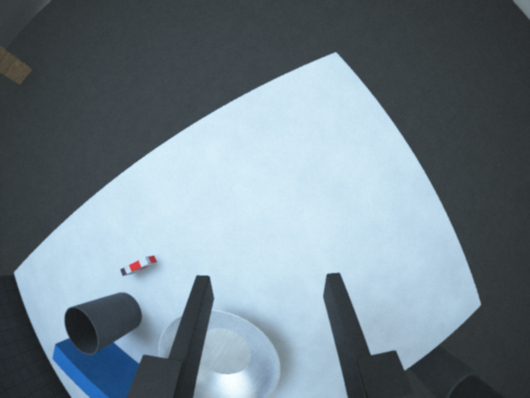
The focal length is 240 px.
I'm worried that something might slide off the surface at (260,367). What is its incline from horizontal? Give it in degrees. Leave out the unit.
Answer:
39
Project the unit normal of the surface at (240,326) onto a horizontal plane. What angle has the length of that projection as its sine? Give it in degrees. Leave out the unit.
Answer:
42
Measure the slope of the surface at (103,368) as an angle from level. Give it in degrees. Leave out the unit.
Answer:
90
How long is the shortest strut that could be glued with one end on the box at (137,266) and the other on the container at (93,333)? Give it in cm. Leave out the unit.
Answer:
3.5
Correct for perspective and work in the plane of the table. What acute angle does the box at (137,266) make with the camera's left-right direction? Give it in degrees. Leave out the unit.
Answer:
26
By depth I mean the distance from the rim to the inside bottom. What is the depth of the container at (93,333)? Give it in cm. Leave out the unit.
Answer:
10.8
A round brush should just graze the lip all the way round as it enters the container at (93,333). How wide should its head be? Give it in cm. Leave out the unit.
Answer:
6.4
